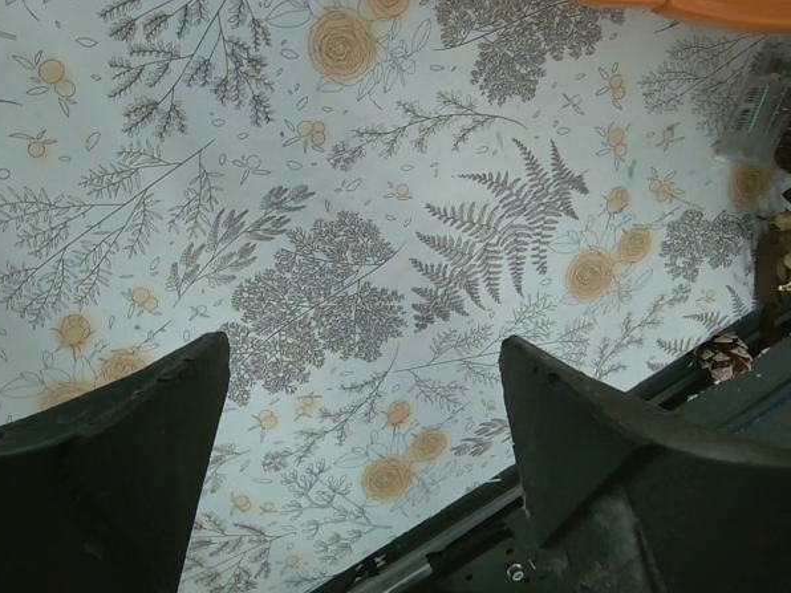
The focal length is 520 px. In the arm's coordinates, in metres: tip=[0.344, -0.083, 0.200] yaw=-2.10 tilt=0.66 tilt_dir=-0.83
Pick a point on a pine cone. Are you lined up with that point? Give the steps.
Pine cone: pixel (725, 354)
Where the gripper would land if lowered straight down: (298, 240)
Offset right in the image ≈ 0.344 m
Offset up in the image ≈ -0.101 m
Image right, in the arm's axes = (cos(yaw), sin(yaw)) = (cos(-2.10), sin(-2.10)) = (-0.505, -0.863)
Image up, in the arm's axes = (-sin(yaw), cos(yaw)) = (0.863, -0.505)
Move = offset right × image right + offset up × image up = 0.344 × (-0.505, -0.863) + (-0.101) × (0.863, -0.505) = (-0.261, -0.246) m
Goal = tip + move = (0.344, -0.083) + (-0.261, -0.246) = (0.083, -0.329) m
Length of the move = √((-0.261)² + (-0.246)²) = 0.359 m
Lined up (within 0.02 m)? 0.359 ≥ 0.02, so no
